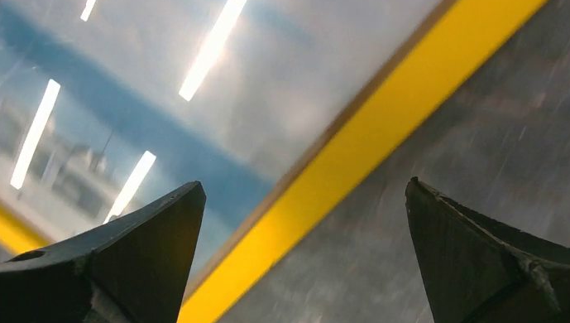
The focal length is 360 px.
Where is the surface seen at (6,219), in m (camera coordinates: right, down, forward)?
(-0.188, 0.039, 0.254)

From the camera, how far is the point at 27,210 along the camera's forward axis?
25.4 cm

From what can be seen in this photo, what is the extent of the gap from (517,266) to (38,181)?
10.48 inches

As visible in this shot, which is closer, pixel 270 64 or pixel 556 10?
pixel 556 10

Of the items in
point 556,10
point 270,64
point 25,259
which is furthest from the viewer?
point 270,64

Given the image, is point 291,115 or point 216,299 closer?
point 291,115

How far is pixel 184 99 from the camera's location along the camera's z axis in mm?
182

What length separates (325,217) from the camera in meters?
0.187

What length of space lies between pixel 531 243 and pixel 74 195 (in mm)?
246

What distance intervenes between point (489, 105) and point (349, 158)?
6.3cm

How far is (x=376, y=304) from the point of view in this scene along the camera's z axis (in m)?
0.201

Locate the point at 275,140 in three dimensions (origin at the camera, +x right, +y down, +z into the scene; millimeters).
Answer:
(-5, -10, 176)

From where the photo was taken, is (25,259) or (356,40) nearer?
(25,259)

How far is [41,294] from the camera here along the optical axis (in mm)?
62

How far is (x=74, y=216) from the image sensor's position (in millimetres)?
243

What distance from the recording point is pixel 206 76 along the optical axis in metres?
0.173

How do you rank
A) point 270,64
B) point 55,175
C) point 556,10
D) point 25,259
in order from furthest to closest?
point 55,175 → point 270,64 → point 556,10 → point 25,259

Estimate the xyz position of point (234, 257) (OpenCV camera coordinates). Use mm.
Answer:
(-29, 57, 215)

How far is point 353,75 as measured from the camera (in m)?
0.152

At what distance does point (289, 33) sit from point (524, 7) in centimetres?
9.0

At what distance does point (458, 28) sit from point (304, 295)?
0.536ft

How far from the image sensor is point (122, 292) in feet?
0.288

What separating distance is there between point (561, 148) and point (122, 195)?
22.9cm
